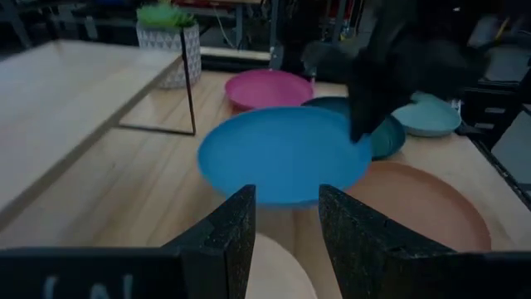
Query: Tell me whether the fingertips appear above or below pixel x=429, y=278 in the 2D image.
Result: Above.
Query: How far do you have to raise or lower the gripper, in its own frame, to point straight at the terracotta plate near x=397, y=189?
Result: Down: 12.9 cm.
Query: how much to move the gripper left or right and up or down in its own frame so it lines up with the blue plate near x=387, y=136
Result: Right: 20.5 cm; down: 8.3 cm.
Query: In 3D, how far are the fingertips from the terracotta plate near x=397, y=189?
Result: 33.4 cm.
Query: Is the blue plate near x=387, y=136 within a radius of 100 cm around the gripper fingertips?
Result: Yes.
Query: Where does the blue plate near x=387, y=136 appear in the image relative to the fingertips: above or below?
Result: Above.
